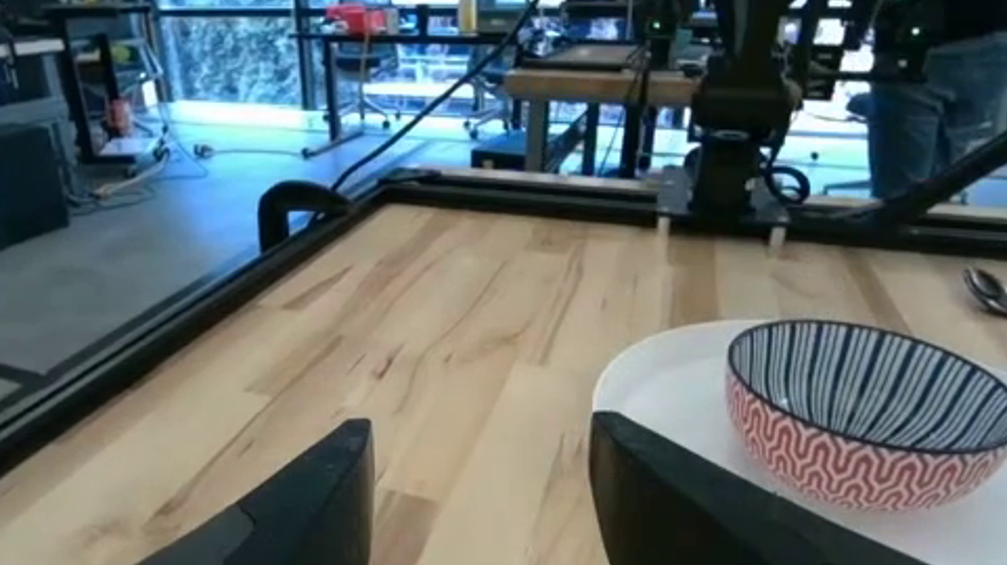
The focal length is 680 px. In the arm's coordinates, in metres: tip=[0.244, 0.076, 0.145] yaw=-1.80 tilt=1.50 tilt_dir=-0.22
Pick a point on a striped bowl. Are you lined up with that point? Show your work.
Striped bowl: pixel (913, 411)
Where the gripper would land, going straight down: below the image
Gap right in the image ≈ 0.243 m
Gap up in the image ≈ 0.206 m
Image right, in the arm's axes = (cos(yaw), sin(yaw)) = (cos(-1.80), sin(-1.80)) = (-0.227, -0.974)
Image up, in the arm's axes = (-sin(yaw), cos(yaw)) = (0.974, -0.227)
Move = gap right × image right + gap up × image up = 0.243 × (-0.227, -0.974) + 0.206 × (0.974, -0.227) = (0.145, -0.283) m
Goal = tip + move = (0.244, 0.076) + (0.145, -0.283) = (0.389, -0.207) m
Distance to move = √(0.145² + (-0.283)²) = 0.318 m
Lined up (within 0.02 m)? 0.318 ≥ 0.02, so no
